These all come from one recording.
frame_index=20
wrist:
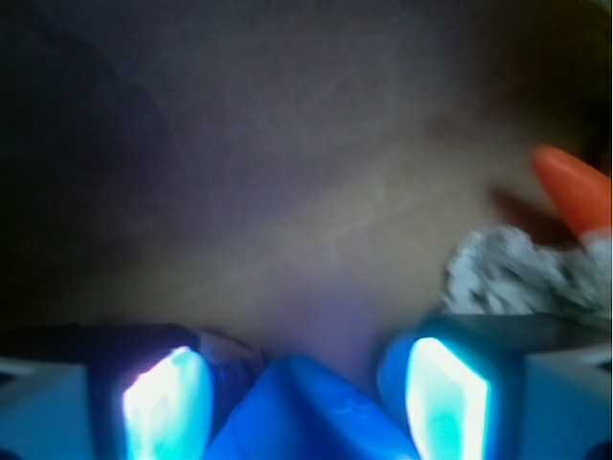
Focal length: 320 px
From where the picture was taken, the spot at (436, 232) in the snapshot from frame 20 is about 85mm away.
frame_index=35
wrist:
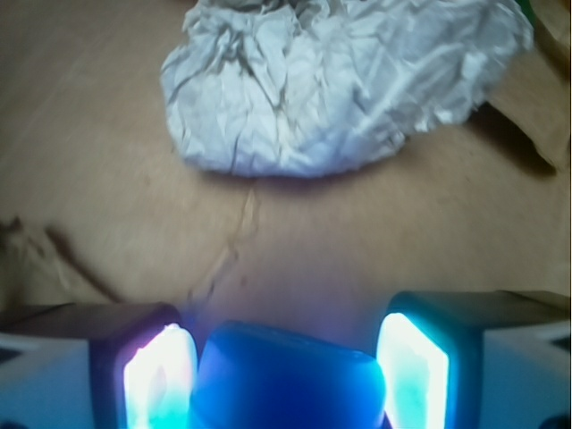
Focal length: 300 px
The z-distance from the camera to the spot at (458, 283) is 86mm.
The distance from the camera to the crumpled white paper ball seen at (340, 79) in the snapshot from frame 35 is 49mm.
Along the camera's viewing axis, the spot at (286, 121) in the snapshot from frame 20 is 71mm out.
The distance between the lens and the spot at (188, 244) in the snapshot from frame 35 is 75mm.
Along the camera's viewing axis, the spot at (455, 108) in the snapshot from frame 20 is 83mm out.
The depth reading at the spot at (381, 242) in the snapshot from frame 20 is 84mm.
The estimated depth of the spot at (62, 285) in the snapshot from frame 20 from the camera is 68mm.
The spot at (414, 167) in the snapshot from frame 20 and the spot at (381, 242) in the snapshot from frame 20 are 23mm apart.
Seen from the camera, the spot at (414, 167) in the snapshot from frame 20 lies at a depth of 85mm.
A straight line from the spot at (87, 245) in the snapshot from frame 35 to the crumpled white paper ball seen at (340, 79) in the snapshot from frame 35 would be 68mm long.
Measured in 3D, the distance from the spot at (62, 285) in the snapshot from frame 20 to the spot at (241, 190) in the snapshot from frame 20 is 46mm.
